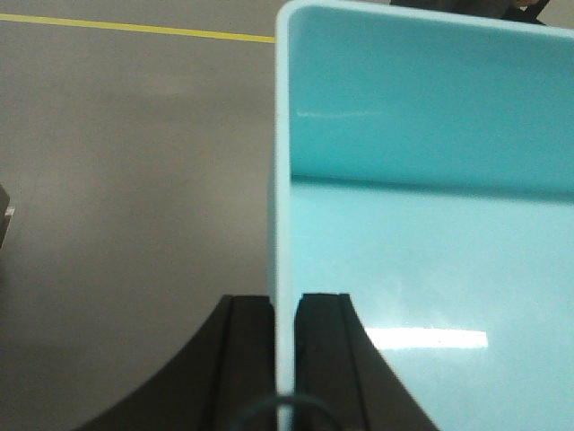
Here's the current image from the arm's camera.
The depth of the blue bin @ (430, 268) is 232 mm.
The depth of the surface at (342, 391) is 75 mm.
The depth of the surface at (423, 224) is 265 mm.
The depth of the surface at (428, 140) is 226 mm.
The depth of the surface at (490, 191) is 323 mm.
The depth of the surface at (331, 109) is 200 mm.
